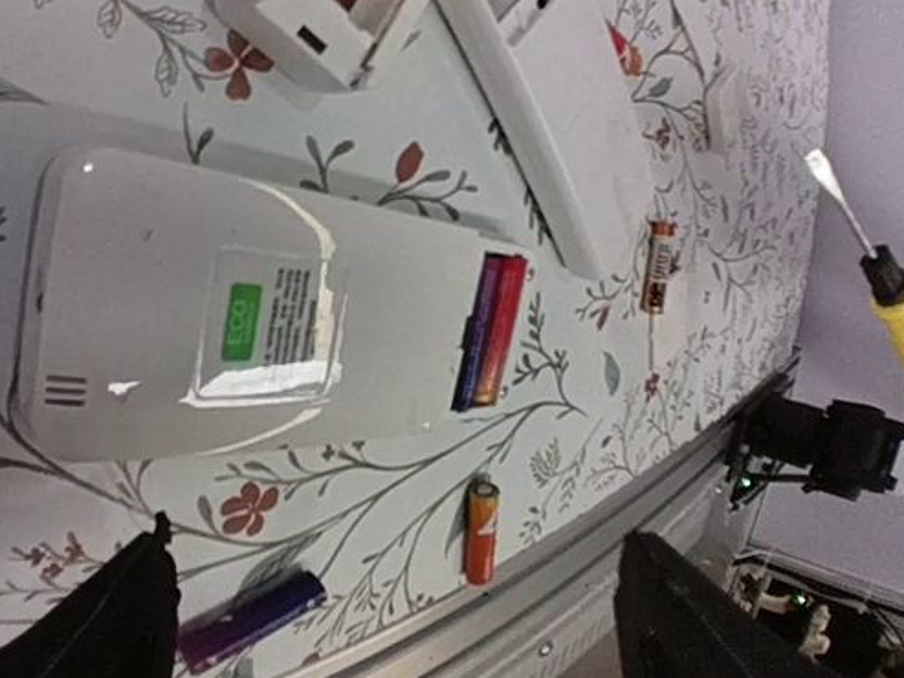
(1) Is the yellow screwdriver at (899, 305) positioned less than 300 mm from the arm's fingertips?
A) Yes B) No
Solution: A
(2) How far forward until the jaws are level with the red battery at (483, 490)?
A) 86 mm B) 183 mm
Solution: A
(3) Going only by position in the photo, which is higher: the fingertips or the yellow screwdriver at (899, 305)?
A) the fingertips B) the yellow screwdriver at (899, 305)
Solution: B
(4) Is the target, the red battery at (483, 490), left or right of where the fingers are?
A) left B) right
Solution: B
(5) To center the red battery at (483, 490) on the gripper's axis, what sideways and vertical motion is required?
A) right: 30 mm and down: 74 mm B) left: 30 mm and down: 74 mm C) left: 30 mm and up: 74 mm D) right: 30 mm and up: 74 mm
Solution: A
